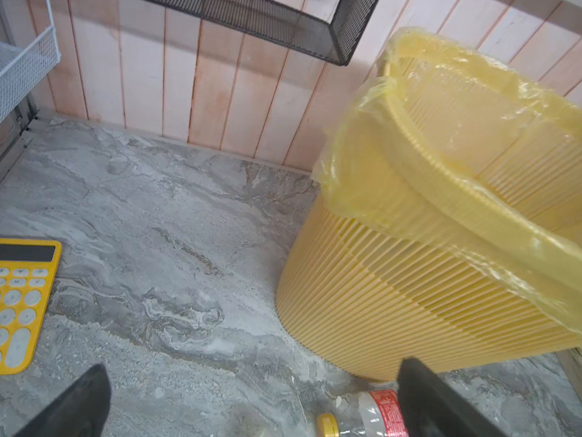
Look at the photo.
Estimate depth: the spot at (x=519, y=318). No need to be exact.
22 cm
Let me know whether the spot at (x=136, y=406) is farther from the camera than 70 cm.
nope
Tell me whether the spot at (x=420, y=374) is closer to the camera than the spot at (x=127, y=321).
yep
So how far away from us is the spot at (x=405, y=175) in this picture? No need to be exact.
18 cm
